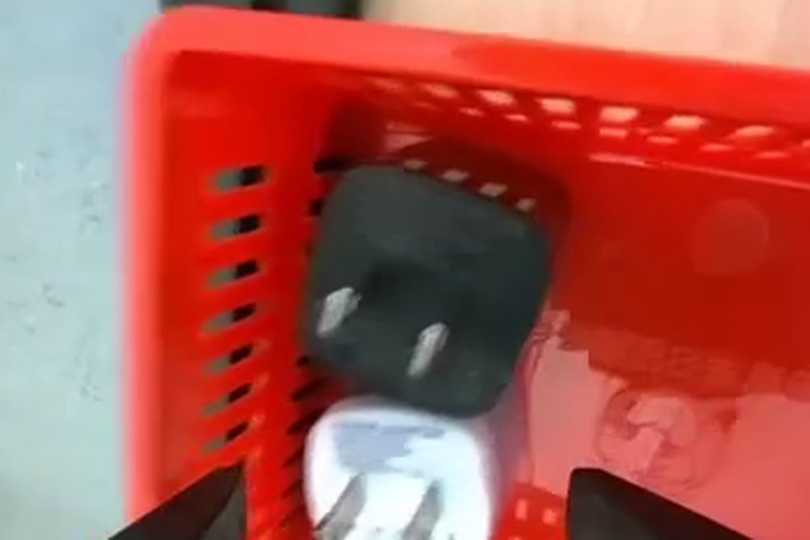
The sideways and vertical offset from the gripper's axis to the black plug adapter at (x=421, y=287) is 0.1 centimetres right and 3.1 centimetres up.
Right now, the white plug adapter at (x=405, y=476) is 0.3 centimetres from the gripper tips.
